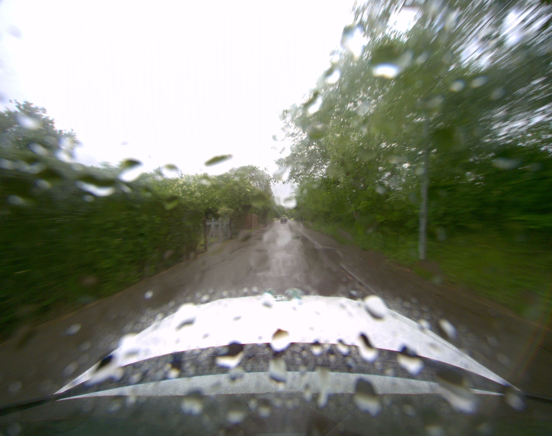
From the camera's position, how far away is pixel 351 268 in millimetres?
5793

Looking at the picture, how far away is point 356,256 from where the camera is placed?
7339mm

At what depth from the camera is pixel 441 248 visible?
17.2ft

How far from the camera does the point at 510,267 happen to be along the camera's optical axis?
11.7 ft

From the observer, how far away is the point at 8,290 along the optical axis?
2.53m

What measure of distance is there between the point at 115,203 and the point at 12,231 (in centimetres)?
163

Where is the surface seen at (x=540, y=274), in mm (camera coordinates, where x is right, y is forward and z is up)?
(4005, 3172, -878)

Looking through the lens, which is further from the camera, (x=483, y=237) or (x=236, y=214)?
(x=236, y=214)

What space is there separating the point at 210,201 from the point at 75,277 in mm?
12849

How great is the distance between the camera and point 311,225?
2463cm

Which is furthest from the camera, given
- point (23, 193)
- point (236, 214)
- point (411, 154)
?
point (236, 214)

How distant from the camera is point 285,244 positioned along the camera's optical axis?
1212 cm

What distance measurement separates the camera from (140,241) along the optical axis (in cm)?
472

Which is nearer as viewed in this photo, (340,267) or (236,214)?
(340,267)

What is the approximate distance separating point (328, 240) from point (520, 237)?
871cm

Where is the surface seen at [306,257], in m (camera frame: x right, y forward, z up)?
(1.04, 7.94, -1.54)

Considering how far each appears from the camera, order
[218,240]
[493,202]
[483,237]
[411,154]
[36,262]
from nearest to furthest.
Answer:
[36,262]
[493,202]
[483,237]
[411,154]
[218,240]

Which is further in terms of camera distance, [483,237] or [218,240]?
[218,240]

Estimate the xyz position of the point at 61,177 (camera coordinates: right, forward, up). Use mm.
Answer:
(-3323, 3135, 590)

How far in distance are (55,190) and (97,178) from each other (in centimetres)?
78

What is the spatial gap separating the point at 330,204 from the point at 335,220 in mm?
4166

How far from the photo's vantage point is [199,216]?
328 inches

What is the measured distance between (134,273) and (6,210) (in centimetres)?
273
